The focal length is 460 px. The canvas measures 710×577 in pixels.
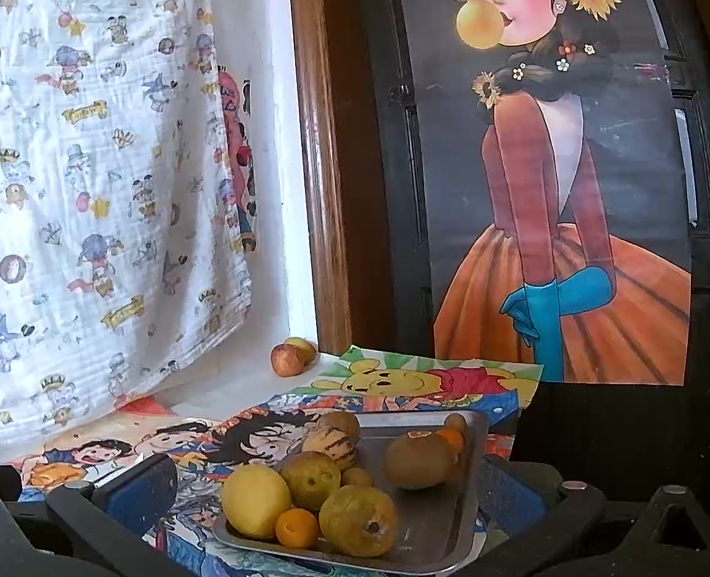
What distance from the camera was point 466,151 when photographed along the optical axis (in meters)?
0.99

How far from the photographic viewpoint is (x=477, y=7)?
92.7 centimetres

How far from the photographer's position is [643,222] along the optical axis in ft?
2.74

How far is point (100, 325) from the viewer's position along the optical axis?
1.769ft

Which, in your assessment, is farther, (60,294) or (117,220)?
(117,220)

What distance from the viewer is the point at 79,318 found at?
1.681 ft

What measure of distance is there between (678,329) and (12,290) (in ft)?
3.83

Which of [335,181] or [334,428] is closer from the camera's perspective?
[334,428]

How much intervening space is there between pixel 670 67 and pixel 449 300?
2.541 ft

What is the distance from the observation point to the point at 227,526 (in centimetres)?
32.9

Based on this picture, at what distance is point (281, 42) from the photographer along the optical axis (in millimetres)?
911

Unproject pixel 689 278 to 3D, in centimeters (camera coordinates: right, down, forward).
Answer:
(71.5, -4.6, 79.8)

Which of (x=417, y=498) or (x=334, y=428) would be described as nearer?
(x=417, y=498)

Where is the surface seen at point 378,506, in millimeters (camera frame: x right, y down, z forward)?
(17, 144, 284)

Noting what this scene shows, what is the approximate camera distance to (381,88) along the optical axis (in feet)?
3.47

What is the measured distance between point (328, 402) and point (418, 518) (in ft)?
1.04

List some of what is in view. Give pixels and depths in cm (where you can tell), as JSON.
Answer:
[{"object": "cloth", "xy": [11, 167], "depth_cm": 43.6}, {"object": "metal tray", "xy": [449, 529]}]

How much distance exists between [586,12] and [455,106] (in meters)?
0.41
